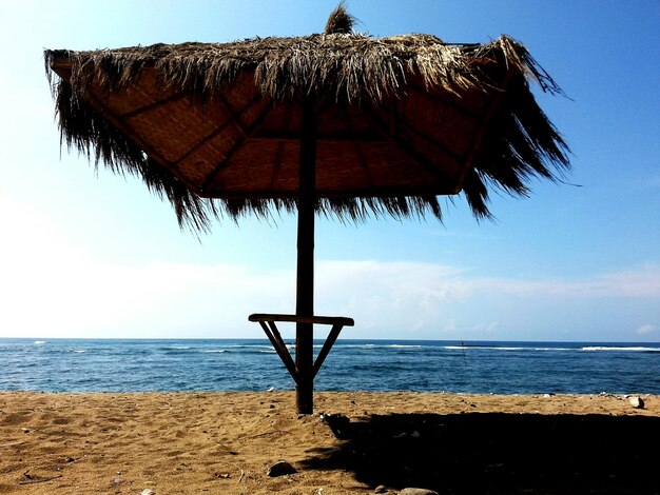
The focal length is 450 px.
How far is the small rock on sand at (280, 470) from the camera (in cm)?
290.2
